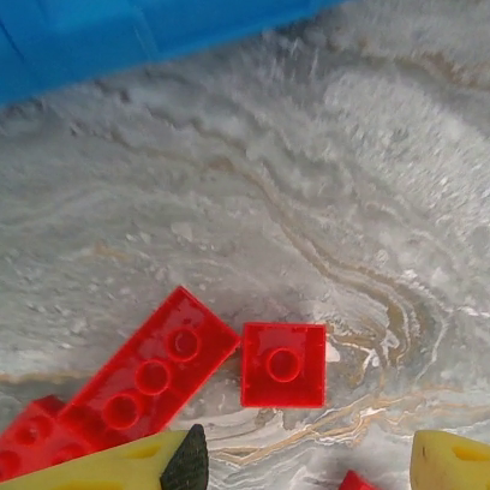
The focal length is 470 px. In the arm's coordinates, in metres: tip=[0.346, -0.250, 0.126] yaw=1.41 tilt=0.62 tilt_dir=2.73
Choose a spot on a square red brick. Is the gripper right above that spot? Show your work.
Square red brick: at (284, 366)
Spot straight below the gripper: (266, 408)
Error right in the picture ≈ 0.007 m
Error up in the picture ≈ 0.015 m
Picture right, in the arm's axes = (cos(yaw), sin(yaw)) = (cos(1.41), sin(1.41)) = (0.160, 0.987)
Picture up, in the arm's axes = (-sin(yaw), cos(yaw)) = (-0.987, 0.160)
Move = error right × picture right + error up × picture up = 0.007 × (0.160, 0.987) + 0.015 × (-0.987, 0.160) = (-0.014, 0.009) m
Target = tip + move = (0.346, -0.250) + (-0.014, 0.009) = (0.332, -0.241) m
Distance to move = √((-0.014)² + 0.009²) = 0.017 m
Lined up (within 0.02 m)? 0.017 < 0.02, so yes
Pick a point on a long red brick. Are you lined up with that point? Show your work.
Long red brick: at (150, 375)
Spot straight below the gripper: (266, 408)
Error right in the picture ≈ -0.043 m
Error up in the picture ≈ 0.012 m
Picture right, in the arm's axes = (cos(yaw), sin(yaw)) = (cos(1.41), sin(1.41)) = (0.160, 0.987)
Picture up, in the arm's axes = (-sin(yaw), cos(yaw)) = (-0.987, 0.160)
Move = error right × picture right + error up × picture up = -0.043 × (0.160, 0.987) + 0.012 × (-0.987, 0.160) = (-0.019, -0.041) m
Target = tip + move = (0.346, -0.250) + (-0.019, -0.041) = (0.327, -0.291) m
Distance to move = √((-0.019)² + (-0.041)²) = 0.045 m
Lined up (within 0.02 m)? 0.045 ≥ 0.02, so no
